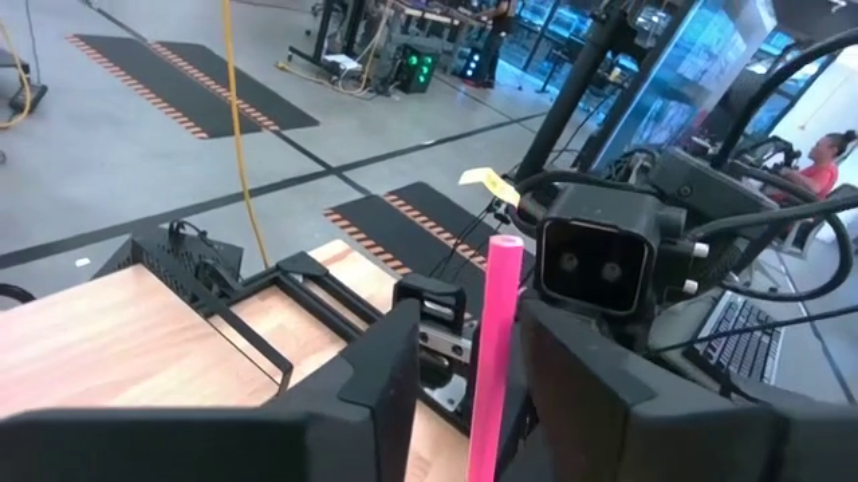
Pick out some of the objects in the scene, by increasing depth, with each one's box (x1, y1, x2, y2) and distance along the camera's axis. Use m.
black floor mat: [327, 183, 495, 316], 2.591 m
black floor mat: [70, 35, 261, 138], 2.809 m
black floor mat: [156, 42, 319, 130], 3.256 m
black computer tower: [395, 44, 438, 94], 4.596 m

